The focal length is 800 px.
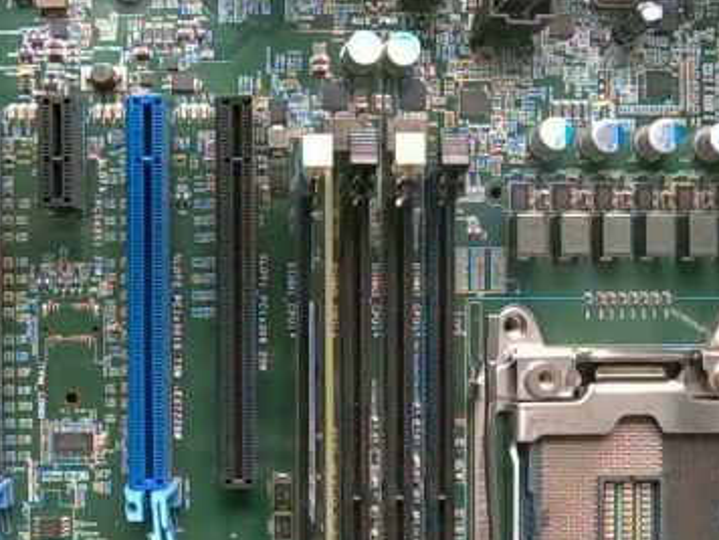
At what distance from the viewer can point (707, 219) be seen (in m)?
0.200

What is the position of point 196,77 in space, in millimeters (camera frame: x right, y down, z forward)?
(-39, -46, 192)

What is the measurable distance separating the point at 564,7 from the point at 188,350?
0.409 feet

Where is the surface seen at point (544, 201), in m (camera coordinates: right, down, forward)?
(0.045, -0.017, 0.202)

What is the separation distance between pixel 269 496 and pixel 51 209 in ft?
0.281

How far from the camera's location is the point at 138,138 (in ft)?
0.592

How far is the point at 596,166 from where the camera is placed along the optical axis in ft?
0.669

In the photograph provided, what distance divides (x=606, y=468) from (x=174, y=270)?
115 millimetres

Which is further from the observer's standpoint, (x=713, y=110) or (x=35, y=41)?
(x=713, y=110)

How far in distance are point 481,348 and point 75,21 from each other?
126 mm

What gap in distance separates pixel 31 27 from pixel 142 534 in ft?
0.412

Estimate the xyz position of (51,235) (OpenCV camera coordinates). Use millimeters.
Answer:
(-74, -8, 185)

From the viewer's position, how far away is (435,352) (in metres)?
0.193

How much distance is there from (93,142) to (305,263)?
5.9cm

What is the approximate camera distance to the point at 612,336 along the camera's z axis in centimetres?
20.3

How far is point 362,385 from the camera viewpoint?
0.191 metres

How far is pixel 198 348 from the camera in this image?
0.619 ft

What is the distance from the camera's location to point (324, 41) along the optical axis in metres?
0.197

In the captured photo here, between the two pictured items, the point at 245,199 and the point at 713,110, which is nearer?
the point at 245,199

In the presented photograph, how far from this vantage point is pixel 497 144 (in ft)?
0.659
